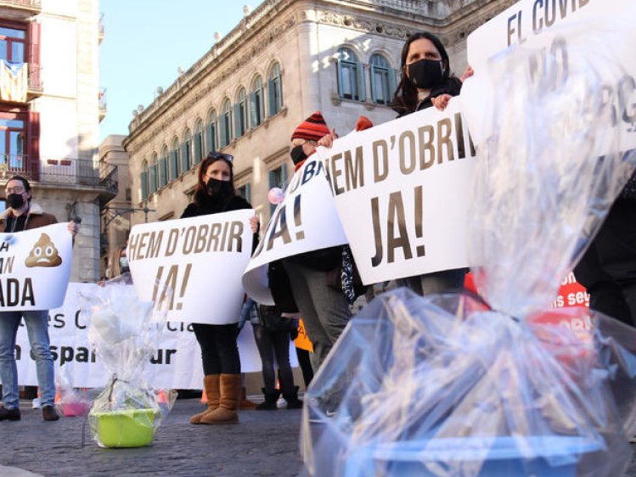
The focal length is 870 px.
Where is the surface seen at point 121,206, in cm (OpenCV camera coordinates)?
(-1172, -189, 5132)

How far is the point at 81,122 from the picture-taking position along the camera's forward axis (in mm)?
29964

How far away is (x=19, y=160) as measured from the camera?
2879 centimetres

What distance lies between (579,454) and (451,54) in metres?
31.8

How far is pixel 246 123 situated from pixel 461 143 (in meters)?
31.1

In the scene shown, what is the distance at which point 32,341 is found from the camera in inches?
269

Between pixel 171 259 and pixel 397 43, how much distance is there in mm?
27414

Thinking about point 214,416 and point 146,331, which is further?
point 214,416

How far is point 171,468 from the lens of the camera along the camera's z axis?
10.9ft

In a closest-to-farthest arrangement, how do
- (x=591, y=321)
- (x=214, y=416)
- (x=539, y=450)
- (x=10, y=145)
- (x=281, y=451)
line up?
(x=539, y=450), (x=591, y=321), (x=281, y=451), (x=214, y=416), (x=10, y=145)

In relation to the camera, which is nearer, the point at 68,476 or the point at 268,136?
the point at 68,476

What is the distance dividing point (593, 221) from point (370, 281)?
2.15 metres

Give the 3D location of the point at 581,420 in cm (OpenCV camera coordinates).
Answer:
(45, 31, 151)

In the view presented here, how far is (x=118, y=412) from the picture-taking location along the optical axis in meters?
4.30

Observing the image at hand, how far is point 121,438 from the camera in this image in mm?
4302

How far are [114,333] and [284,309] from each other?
1005 mm

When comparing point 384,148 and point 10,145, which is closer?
point 384,148

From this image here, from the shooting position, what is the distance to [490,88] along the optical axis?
212 cm

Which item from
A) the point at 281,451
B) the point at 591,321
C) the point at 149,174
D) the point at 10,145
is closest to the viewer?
the point at 591,321

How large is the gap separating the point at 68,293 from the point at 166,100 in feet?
106

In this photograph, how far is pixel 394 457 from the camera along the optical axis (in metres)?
1.39

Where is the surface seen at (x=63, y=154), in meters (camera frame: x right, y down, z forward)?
(-8.75, -2.90, 29.57)

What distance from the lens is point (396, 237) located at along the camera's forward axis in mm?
3759
